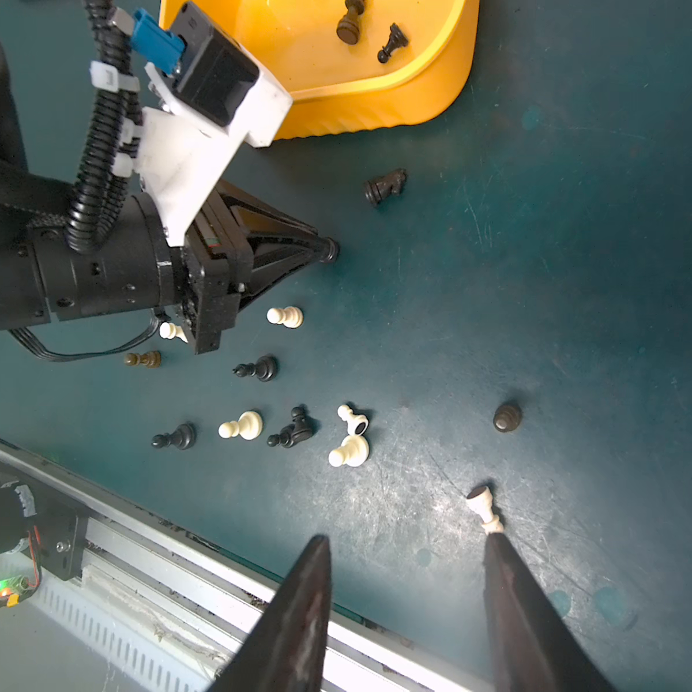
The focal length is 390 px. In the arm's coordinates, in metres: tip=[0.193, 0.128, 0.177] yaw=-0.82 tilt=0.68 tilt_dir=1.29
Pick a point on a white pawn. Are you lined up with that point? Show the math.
White pawn: pixel (247, 426)
Where the gripper would land, going straight down: (496, 452)
Offset right in the picture ≈ -0.199 m
Offset up in the picture ≈ 0.008 m
Picture right, in the arm's axes = (cos(yaw), sin(yaw)) = (cos(-0.82), sin(-0.82)) = (0.682, -0.731)
Picture up, in the arm's axes = (-sin(yaw), cos(yaw)) = (0.731, 0.682)
Move = offset right × picture right + offset up × picture up = -0.199 × (0.682, -0.731) + 0.008 × (0.731, 0.682) = (-0.130, 0.151) m
Target = tip + move = (0.193, 0.128) + (-0.130, 0.151) = (0.063, 0.279) m
Length of the move = √((-0.130)² + 0.151²) = 0.199 m
Lined up (within 0.02 m)? 0.199 ≥ 0.02, so no
